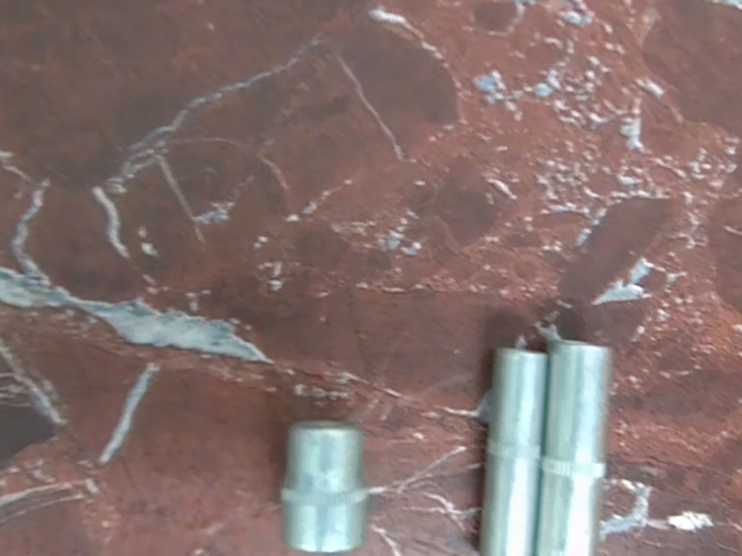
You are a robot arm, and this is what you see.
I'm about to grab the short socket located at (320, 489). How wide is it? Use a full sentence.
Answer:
The real-world width of the short socket located at (320, 489) is close to 16 millimeters.
